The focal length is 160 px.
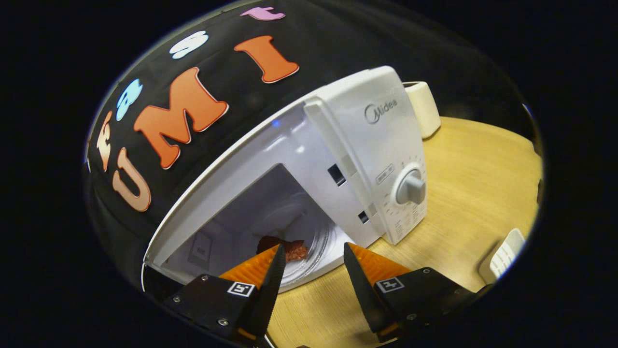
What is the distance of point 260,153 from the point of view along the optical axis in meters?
0.10

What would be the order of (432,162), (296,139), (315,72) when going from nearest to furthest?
(296,139) < (432,162) < (315,72)

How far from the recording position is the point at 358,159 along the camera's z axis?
0.10 m

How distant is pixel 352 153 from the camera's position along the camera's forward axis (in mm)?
94

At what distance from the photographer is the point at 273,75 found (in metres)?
0.42

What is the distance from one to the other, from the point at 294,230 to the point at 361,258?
7.98 inches

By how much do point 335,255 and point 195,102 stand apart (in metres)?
0.65

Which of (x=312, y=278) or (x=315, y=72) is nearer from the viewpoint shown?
(x=312, y=278)

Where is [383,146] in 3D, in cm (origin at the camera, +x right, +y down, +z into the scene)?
(5.2, -2.5, 9.8)

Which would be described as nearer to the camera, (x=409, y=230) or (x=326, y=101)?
(x=326, y=101)

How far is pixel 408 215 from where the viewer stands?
156mm

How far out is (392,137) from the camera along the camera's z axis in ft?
0.32

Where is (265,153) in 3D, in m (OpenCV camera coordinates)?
(-0.030, -0.019, 0.102)

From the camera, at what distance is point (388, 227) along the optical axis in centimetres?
14.8

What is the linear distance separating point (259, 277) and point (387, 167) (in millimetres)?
131

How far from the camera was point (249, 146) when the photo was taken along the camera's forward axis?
96 mm

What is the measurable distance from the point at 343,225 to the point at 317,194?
0.191 feet
